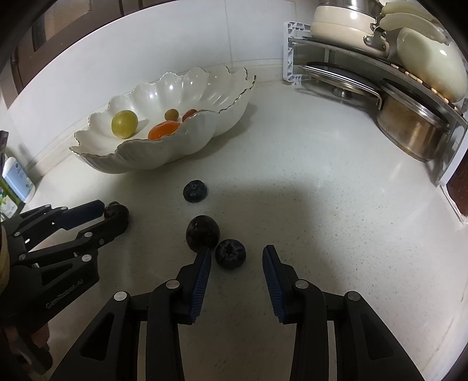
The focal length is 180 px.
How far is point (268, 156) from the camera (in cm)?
20.1
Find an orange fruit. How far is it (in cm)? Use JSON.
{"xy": [166, 127], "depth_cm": 18.3}
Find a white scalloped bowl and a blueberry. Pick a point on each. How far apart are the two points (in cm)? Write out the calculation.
White scalloped bowl: at (221, 93), depth ≈ 26.5 cm
Blueberry: at (230, 254), depth ≈ 12.3 cm
Offset across the image ≈ 22.0 cm
Depth offset = 26.5 − 12.3 = 14.2 cm
Total distance = √(offset across the image² + depth offset²) = √(22.0² + 14.2²) = 26.2 cm
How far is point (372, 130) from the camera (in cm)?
23.7
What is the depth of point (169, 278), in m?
0.13
